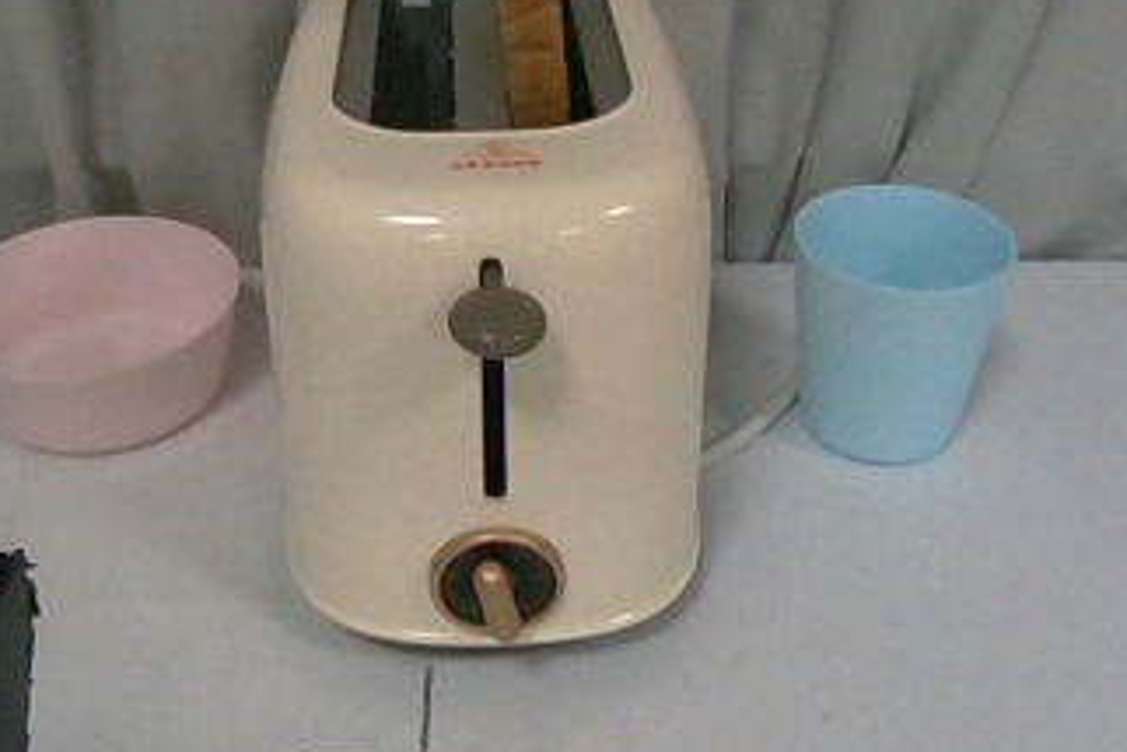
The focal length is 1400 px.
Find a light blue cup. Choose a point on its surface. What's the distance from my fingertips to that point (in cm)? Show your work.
Where the fingertips would meet: at (542, 560), depth ≈ 10.0 cm
Light blue cup: at (862, 396), depth ≈ 49.4 cm
Ahead = object depth - fingertip depth = 49.4 - 10.0 = 39.4 cm
Right of the fingertips ≈ 14.5 cm
Down from the fingertips ≈ 3.0 cm
Distance = sqrt(ahead^2 + right^2 + down^2) = sqrt(39.4^2 + 14.5^2 + 3.0^2) = 42.1 cm
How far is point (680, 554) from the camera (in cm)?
41.9
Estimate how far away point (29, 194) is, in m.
0.609
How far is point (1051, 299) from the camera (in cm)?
60.2
